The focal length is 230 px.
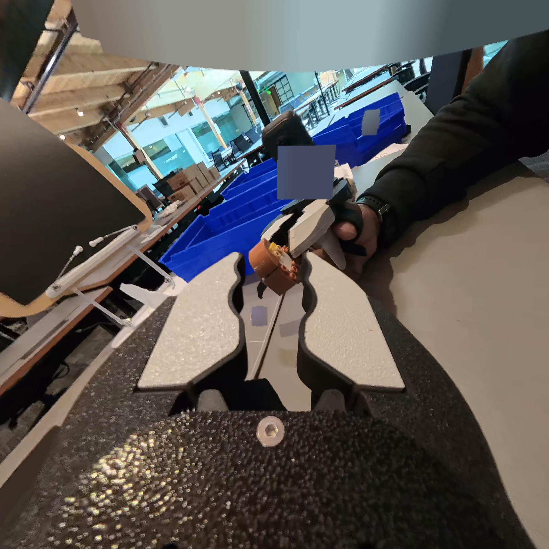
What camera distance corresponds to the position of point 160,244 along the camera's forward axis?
2.009 m

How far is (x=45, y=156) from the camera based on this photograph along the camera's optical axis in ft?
1.555

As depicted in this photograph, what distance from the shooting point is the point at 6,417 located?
1.181 meters

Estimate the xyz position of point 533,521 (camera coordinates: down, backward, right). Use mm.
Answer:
(125, -116, 131)

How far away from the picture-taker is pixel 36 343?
1.305 metres

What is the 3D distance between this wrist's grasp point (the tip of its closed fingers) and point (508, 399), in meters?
0.183

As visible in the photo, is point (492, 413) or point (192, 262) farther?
point (192, 262)

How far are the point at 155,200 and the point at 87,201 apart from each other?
2.716 m

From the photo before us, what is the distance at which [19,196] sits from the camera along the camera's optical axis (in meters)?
0.427

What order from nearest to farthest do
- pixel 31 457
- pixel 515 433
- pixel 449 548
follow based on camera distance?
pixel 449 548, pixel 515 433, pixel 31 457

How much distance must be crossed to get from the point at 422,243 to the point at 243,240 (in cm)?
26.2

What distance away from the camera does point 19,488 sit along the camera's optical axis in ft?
1.012

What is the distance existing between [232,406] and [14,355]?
1865 mm

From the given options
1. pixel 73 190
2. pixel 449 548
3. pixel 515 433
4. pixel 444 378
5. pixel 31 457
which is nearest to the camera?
pixel 449 548

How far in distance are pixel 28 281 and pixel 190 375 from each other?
0.530 meters

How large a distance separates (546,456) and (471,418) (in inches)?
5.74

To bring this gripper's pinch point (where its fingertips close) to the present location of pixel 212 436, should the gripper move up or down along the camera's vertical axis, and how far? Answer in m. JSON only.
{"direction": "down", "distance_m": 0.044}

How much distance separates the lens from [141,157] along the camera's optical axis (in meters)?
4.880

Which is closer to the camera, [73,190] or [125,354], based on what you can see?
[125,354]

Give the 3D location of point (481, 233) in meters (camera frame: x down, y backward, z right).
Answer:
(-0.048, -0.265, 0.239)

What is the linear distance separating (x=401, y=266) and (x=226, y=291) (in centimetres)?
25.9

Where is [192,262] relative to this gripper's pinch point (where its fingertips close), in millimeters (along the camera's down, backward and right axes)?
(-12, -295, -154)

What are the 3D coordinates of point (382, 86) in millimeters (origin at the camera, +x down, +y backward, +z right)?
(-2290, -2801, 1313)

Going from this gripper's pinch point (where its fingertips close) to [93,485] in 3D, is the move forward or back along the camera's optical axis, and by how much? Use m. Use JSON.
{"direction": "back", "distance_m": 0.101}

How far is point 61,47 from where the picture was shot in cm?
306.5

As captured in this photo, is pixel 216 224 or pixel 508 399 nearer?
pixel 508 399

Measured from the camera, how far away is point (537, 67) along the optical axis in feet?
0.803
